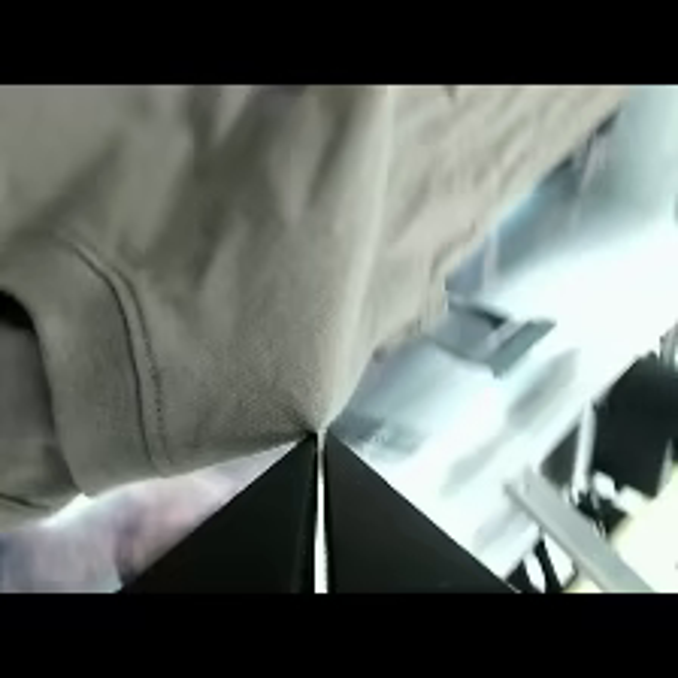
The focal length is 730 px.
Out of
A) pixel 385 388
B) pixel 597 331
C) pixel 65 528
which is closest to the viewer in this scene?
pixel 65 528

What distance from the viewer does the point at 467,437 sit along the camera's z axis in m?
0.57

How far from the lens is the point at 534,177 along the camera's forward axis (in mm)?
506

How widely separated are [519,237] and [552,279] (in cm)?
7.6

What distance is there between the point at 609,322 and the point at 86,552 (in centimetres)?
52.6

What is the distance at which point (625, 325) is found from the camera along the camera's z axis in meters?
0.72

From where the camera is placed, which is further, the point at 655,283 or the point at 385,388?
the point at 655,283

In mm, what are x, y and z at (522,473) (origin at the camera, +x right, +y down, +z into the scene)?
(175, 104, 616)

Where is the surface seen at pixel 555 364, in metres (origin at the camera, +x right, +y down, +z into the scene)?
(0.207, 0.012, 0.630)

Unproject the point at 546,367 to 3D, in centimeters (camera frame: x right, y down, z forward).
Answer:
(19.5, 1.4, 61.7)

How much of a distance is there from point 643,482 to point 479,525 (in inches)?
7.26

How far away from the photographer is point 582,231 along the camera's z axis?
1.944 feet

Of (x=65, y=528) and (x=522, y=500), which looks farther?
(x=522, y=500)

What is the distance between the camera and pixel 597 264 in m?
0.63

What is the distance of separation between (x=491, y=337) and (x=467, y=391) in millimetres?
45

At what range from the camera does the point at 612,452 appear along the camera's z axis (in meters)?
0.71

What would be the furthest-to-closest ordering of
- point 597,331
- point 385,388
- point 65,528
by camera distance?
point 597,331 > point 385,388 > point 65,528

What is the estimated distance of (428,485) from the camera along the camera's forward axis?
550 millimetres

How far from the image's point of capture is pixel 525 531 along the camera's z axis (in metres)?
0.72

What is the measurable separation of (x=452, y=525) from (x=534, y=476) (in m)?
0.09

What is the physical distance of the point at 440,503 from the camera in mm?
586

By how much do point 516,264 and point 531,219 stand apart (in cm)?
3.5

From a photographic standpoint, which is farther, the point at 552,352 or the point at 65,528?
the point at 552,352
